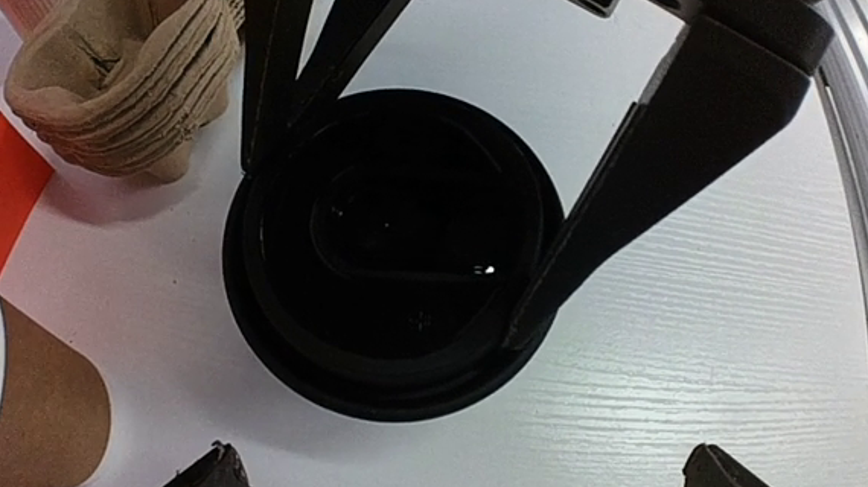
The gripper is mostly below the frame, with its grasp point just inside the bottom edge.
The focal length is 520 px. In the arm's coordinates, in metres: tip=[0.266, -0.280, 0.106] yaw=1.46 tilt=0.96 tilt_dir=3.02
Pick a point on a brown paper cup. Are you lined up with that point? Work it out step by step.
Brown paper cup: pixel (52, 417)
Spot straight below the gripper: (466, 483)
Offset right in the image ≈ -0.147 m
Offset up in the image ≈ 0.003 m
Image right, in the arm's axes = (cos(yaw), sin(yaw)) = (cos(1.46), sin(1.46)) = (0.111, 0.994)
Image up, in the arm's axes = (-sin(yaw), cos(yaw)) = (-0.994, 0.111)
Move = offset right * image right + offset up * image up = -0.147 * (0.111, 0.994) + 0.003 * (-0.994, 0.111) = (-0.019, -0.146) m
New position = tip + move = (0.266, -0.280) + (-0.019, -0.146) = (0.247, -0.426) m
Distance to move = sqrt((-0.019)^2 + (-0.146)^2) = 0.147 m
Lined up (within 0.02 m)? 0.147 >= 0.02, so no
